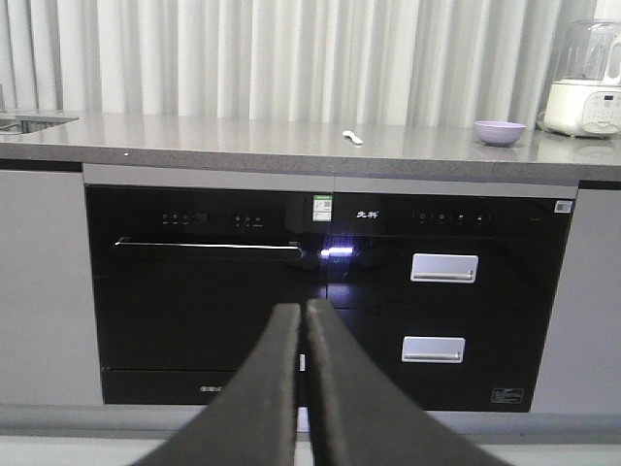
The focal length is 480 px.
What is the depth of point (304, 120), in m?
1.74
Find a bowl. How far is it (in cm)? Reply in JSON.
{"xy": [495, 133], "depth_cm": 130.0}
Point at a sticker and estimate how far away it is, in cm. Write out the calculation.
Position in the image: (322, 201)
Edges: (321, 220), (323, 195)
Span in pixels = √((323 − 321)² + (220 − 195)²) = 25 px
Actual span ≈ 6.2 cm
Depth = focal length × actual span / span in pixels = 480 × 6.2 / 25 = 119.0 cm
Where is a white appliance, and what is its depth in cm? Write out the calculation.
Position in the image: (583, 107)
Edges: (582, 20), (582, 135)
Span in pixels = 135 − 20 = 115 px
Actual span ≈ 37.2 cm
Depth = focal length × actual span / span in pixels = 480 × 37.2 / 115 = 155.3 cm
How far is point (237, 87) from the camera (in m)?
1.72
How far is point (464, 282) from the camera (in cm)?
123.4
